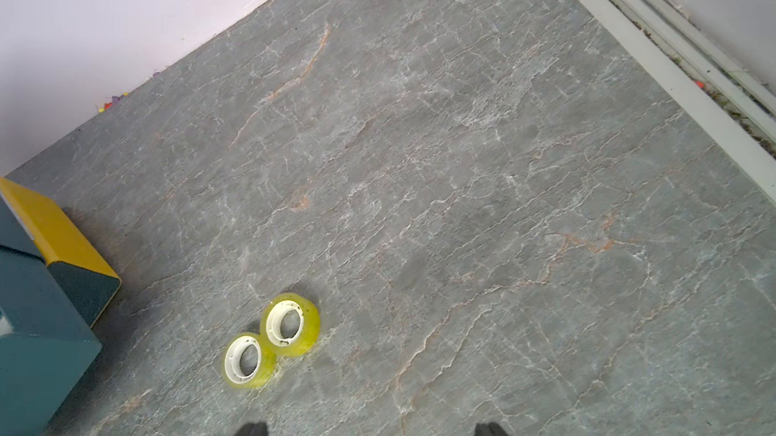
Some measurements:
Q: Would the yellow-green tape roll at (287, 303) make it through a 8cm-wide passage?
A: Yes
